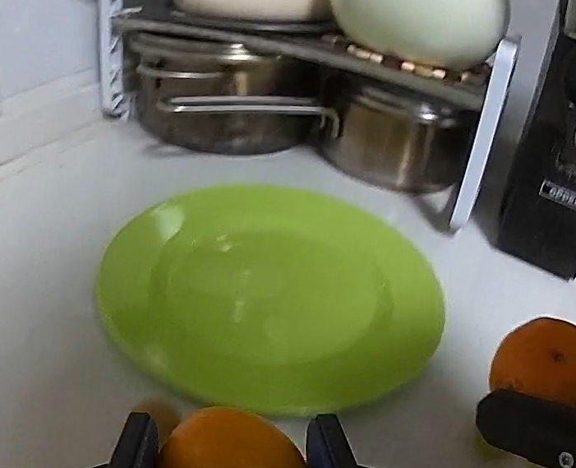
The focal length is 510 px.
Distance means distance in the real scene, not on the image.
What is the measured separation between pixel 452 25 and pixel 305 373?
0.276 m

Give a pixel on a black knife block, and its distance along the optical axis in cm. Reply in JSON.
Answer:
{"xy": [571, 169], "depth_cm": 36.7}

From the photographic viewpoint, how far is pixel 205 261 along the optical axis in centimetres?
34.2

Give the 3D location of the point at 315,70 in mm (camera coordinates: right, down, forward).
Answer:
(31, -166, 495)

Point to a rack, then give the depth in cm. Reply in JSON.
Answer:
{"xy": [350, 61], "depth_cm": 39.0}

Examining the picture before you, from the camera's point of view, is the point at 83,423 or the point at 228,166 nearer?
the point at 83,423

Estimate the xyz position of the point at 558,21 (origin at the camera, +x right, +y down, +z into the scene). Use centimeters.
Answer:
(20.6, -16.5, 32.0)

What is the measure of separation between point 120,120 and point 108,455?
43.0 cm

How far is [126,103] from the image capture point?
545 mm

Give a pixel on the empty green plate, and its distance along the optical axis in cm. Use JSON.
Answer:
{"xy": [270, 295], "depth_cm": 32.1}

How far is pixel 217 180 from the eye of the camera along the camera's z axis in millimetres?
456

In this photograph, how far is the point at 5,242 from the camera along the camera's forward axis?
34.1 cm

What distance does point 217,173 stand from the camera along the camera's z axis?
0.466 metres

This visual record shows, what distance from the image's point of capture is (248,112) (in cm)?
43.1

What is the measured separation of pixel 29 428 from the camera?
0.217 metres

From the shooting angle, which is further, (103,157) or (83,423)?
(103,157)

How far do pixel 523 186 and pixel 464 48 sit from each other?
0.121m

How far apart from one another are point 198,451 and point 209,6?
433 mm

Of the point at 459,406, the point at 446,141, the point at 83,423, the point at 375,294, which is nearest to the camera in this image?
the point at 83,423

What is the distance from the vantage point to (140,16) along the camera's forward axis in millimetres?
464
